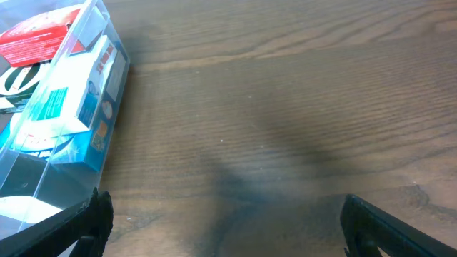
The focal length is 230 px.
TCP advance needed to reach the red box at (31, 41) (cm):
16.9
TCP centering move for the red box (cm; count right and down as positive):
-19.5, -5.4
